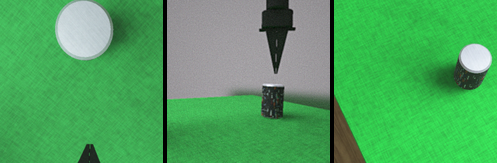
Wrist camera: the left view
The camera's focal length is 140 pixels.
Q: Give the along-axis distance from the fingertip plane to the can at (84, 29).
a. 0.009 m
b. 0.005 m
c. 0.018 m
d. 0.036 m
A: d. 0.036 m
